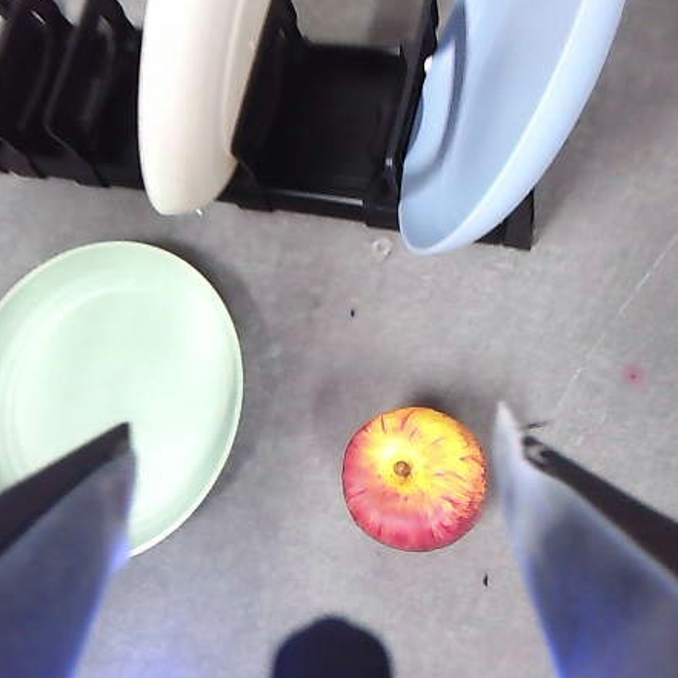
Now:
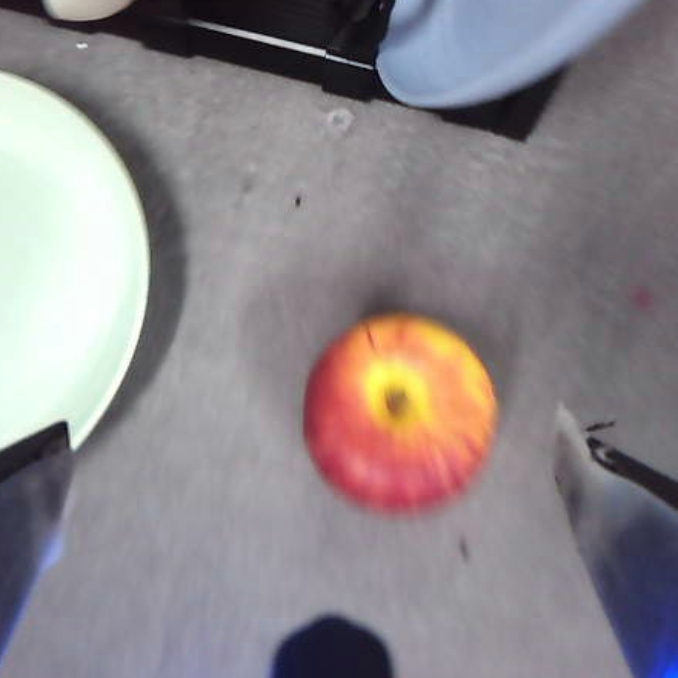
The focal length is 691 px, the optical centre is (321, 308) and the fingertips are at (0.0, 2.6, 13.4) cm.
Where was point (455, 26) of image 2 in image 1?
[457, 171]
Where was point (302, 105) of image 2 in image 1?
[353, 238]
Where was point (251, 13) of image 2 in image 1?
[309, 178]
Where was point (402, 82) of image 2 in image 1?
[410, 227]
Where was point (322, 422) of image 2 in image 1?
[350, 484]
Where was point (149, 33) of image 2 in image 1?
[243, 198]
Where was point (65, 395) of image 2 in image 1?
[195, 461]
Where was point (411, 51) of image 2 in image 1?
[424, 196]
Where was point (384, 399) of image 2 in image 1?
[392, 467]
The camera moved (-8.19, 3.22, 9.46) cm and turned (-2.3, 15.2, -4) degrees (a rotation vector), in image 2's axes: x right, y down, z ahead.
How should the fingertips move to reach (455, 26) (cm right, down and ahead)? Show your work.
In image 1: (457, 171)
Lens distortion: small
Without the rotation = (457, 171) rotated by (2.3, -15.2, 4) degrees = (282, 148)
Shift in x = 282 - 455 = -173 px
Pixels from centre = 282 - 321 = -39 px
Depth = (focal length * move right - pixels from centre * move ahead) / shift = (691 * (-8.19) - (-39) * 9.46) / (-173) = (-5659.29 - (-368.94)) / (-173) = -5290.35 / (-173) = 30.6 cm
Right of the camera = (x - centre x) * depth / focal length = (455 - 321) * 30.6 / 691 = 5.9 cm
Down from the camera = (y - centre y) * depth / focal length = (26 - 308) * 30.6 / 691 = -12.5 cm
Offset = (right, down, depth) - fingertips = (5.9, -12.5, 30.6) - (0.0, 2.6, 13.4) = (5.9, -15.1, 17.2) cm
Would closing now pinch that exact spot? no
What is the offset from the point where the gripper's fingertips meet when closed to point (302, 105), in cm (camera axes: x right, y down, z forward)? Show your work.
In image 1: (353, 238)
Lens distortion: small
Without the rotation = (353, 238) rotated by (2.3, -15.2, 4) degrees = (173, 204)
Shift in x = 173 - 302 = -129 px
Pixels from centre = 173 - 321 = -148 px
Depth = (focal length * move right - pixels from centre * move ahead) / shift = (691 * (-8.19) - (-148) * 9.46) / (-129) = (-5659.29 - (-1400.08)) / (-129) = -4259.21 / (-129) = 33.0 cm
Right of the camera = (x - centre x) * depth / focal length = (302 - 321) * 33.0 / 691 = -0.9 cm
Down from the camera = (y - centre y) * depth / focal length = (105 - 308) * 33.0 / 691 = -9.7 cm
Offset = (right, down, depth) - fingertips = (-0.9, -9.7, 33.0) - (0.0, 2.6, 13.4) = (-0.9, -12.3, 19.6) cm
Would closing now pinch that exact spot? no
